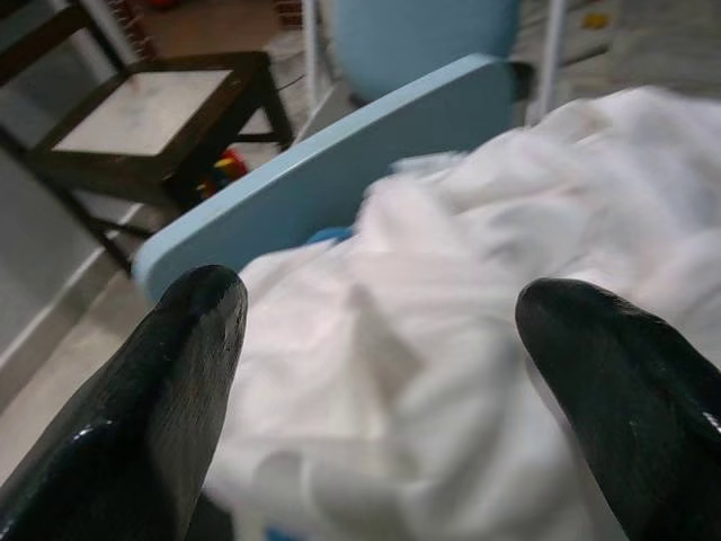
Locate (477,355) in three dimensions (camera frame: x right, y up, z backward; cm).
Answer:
(2.6, -2.0, -10.7)

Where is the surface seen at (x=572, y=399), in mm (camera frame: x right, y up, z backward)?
(40, -25, -86)

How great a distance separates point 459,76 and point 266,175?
0.196 m

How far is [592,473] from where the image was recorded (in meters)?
0.082

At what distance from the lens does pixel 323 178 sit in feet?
1.238

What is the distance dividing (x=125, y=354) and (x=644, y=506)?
0.259 feet

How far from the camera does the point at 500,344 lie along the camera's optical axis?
0.356 feet

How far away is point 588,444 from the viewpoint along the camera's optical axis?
82 millimetres

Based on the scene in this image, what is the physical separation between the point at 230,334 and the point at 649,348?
7.4 centimetres

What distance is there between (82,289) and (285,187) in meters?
0.984

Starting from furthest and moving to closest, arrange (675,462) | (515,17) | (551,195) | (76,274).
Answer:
(76,274) > (515,17) > (551,195) > (675,462)

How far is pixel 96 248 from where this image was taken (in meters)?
1.146

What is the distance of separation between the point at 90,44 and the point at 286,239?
1.012 m

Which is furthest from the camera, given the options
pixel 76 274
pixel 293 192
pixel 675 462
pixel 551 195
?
pixel 76 274

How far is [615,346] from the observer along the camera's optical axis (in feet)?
0.236

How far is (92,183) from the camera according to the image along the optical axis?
81.2 cm

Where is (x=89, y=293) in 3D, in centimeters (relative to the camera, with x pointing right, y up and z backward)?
(-68.3, -5.8, -113.0)

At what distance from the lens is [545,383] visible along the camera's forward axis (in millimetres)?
99

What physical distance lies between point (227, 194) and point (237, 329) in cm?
28.0

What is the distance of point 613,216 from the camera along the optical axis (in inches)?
5.47

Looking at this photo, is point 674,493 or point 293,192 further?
point 293,192

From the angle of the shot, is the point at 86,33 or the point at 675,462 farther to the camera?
the point at 86,33

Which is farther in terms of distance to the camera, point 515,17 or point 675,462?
point 515,17
